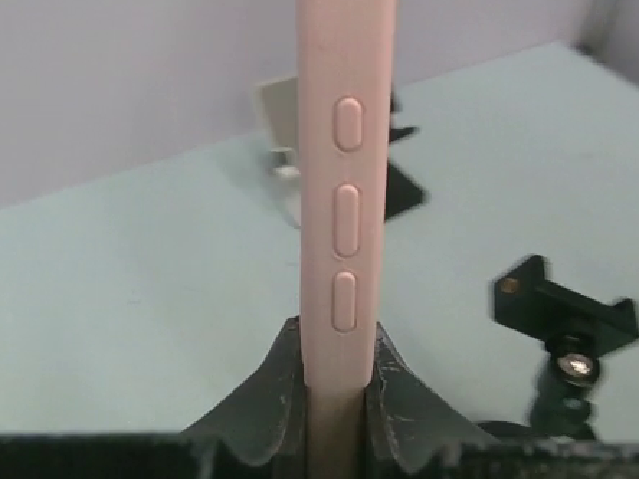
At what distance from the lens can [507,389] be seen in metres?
0.45

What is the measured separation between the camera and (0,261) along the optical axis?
0.59 meters

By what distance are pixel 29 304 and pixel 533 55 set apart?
748 millimetres

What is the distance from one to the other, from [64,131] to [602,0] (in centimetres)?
75.1

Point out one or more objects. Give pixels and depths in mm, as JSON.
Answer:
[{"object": "phone", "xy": [337, 189], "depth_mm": 85}]

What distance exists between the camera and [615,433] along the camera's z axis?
0.41 meters

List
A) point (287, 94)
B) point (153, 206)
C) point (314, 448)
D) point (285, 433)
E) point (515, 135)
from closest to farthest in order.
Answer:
point (285, 433)
point (314, 448)
point (287, 94)
point (153, 206)
point (515, 135)

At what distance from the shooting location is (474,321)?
501 millimetres

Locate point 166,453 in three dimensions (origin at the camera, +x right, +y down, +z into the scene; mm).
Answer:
(-10, 14, 37)

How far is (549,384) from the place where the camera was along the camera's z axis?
260 millimetres

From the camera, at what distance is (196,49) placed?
0.61 m

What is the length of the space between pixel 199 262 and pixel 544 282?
390 mm

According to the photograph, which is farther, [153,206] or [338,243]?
[153,206]

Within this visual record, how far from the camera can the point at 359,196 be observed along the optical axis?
3.35 inches

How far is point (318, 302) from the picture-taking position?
0.09m

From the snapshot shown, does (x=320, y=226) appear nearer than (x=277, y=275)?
Yes

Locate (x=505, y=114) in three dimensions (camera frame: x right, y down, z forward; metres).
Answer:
(0.248, -0.166, 0.743)

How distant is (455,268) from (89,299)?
356 millimetres
